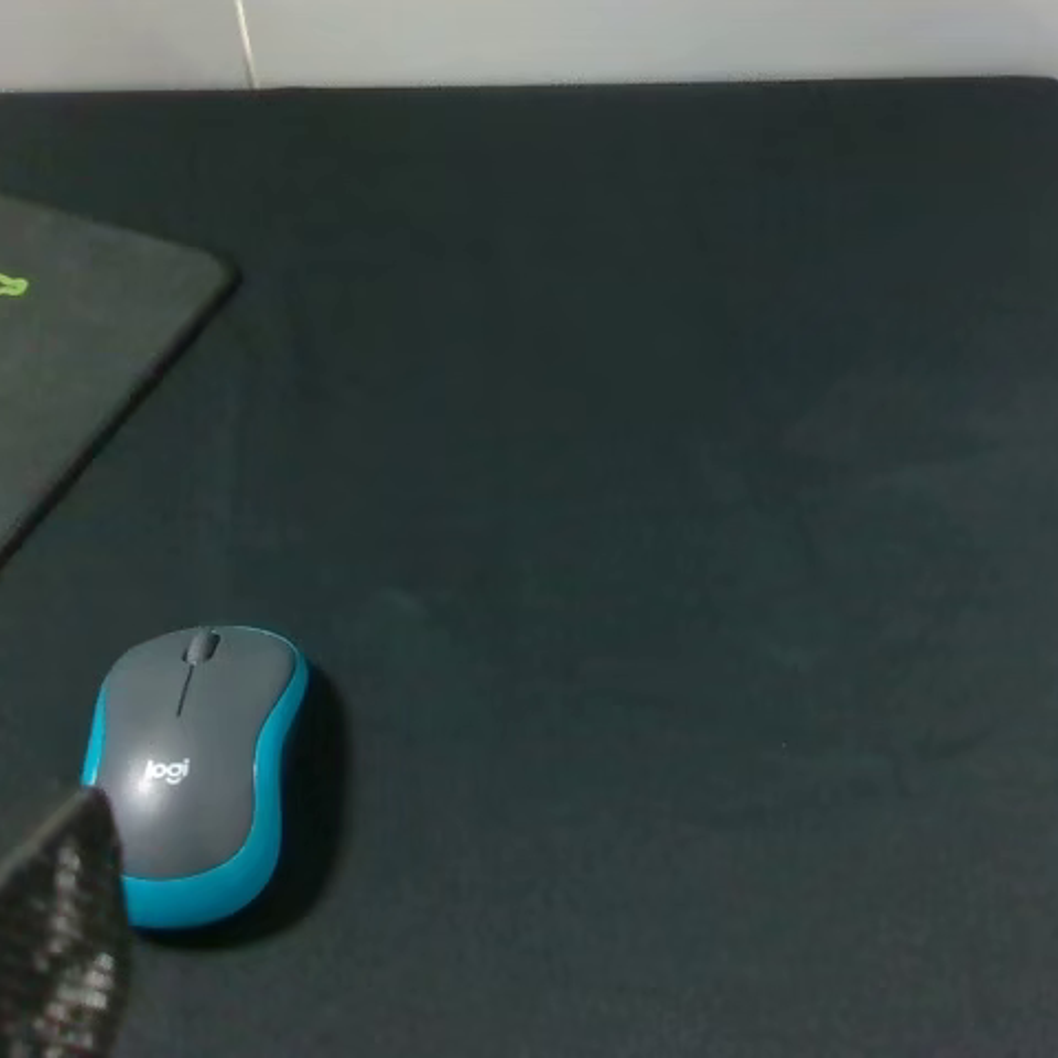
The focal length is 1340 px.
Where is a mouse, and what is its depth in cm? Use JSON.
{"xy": [197, 704], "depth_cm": 37.8}
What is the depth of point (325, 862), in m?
0.383
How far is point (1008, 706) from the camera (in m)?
0.425
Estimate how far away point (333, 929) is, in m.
0.371
